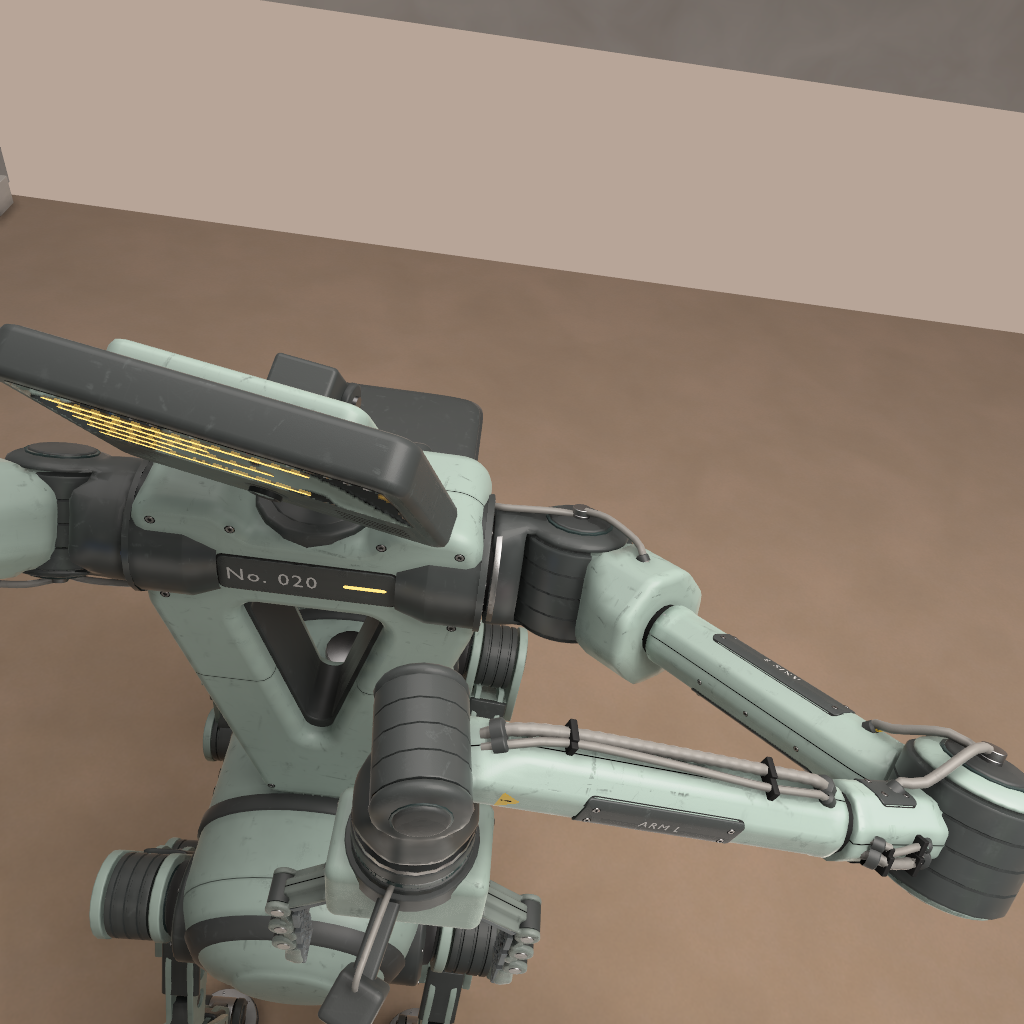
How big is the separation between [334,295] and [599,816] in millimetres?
2561

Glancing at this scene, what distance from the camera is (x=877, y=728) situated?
59.6 centimetres

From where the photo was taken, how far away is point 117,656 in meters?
1.823

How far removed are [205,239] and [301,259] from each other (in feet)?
1.024

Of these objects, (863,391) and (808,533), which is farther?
(863,391)

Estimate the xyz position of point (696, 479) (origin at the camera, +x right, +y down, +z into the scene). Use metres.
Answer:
(0.471, -0.083, 2.407)

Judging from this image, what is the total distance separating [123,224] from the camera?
295.8 centimetres

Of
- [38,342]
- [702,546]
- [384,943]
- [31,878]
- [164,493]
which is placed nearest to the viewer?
[384,943]

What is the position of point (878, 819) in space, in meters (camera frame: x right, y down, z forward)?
(0.193, 0.162, 0.497)

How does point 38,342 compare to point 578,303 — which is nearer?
point 38,342

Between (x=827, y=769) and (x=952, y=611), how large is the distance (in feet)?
5.843

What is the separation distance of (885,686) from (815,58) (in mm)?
3758

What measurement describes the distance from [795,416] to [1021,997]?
1.533 m

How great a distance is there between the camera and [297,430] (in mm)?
507

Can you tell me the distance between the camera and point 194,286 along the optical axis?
2.759m

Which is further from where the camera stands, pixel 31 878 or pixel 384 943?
pixel 31 878

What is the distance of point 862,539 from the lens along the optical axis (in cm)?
232.0

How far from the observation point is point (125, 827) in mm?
1585

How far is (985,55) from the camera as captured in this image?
457.1 centimetres

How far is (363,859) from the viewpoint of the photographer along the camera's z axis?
45.9 cm

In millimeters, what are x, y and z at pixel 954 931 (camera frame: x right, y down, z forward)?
(765, 725, 1628)

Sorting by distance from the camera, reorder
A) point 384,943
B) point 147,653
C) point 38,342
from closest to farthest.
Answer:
1. point 384,943
2. point 38,342
3. point 147,653

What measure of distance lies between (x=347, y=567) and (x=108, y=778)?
3.745 ft
